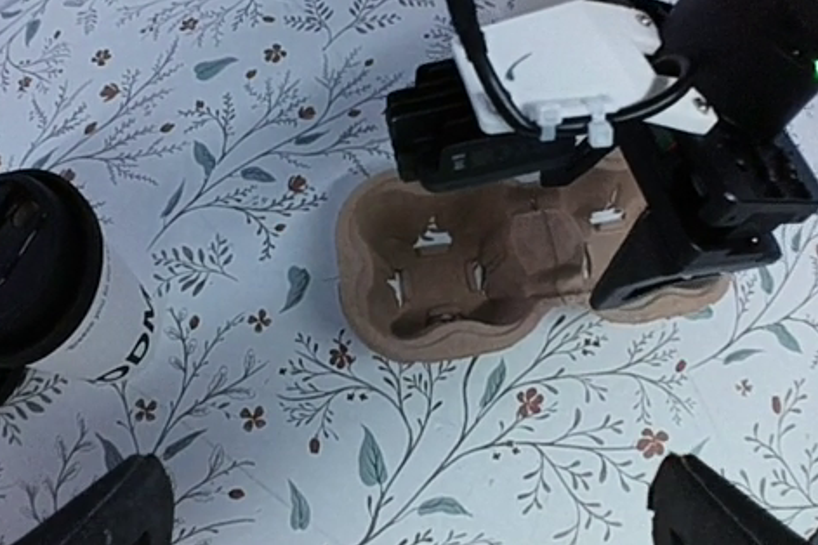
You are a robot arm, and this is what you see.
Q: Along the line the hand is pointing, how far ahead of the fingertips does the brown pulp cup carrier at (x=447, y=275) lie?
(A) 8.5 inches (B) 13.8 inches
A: (A)
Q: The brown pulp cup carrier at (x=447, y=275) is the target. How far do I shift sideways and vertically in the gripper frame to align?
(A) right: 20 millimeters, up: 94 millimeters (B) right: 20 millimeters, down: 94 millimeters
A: (B)
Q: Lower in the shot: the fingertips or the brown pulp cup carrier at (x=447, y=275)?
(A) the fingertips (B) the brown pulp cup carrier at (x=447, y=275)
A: (A)
